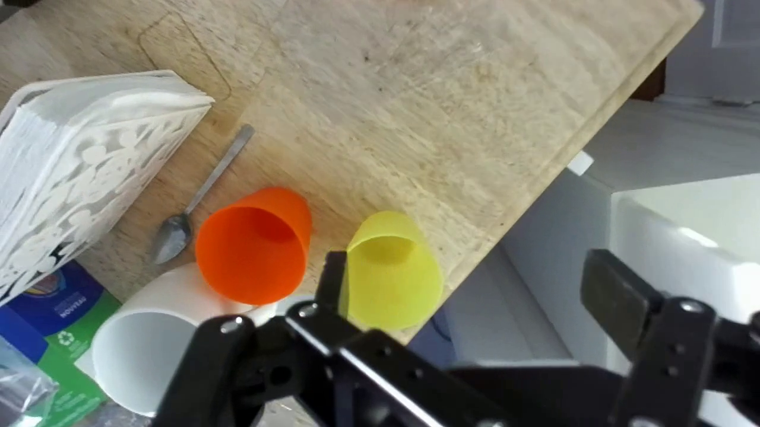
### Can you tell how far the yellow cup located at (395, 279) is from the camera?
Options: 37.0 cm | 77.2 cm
37.0 cm

